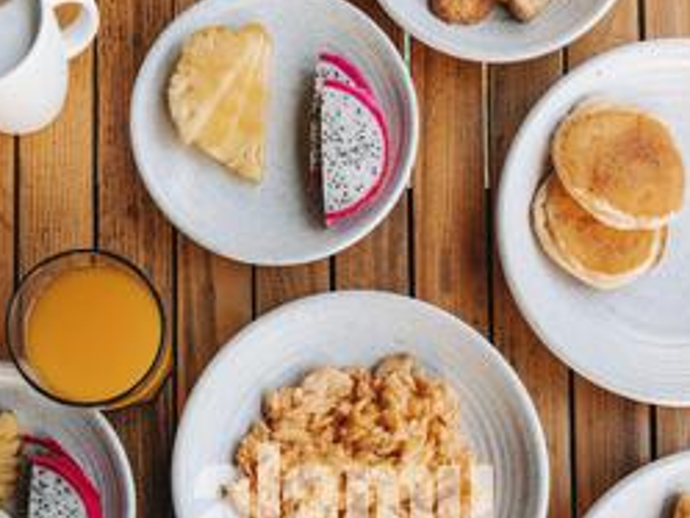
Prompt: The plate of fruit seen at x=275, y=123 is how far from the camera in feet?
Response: 4.6

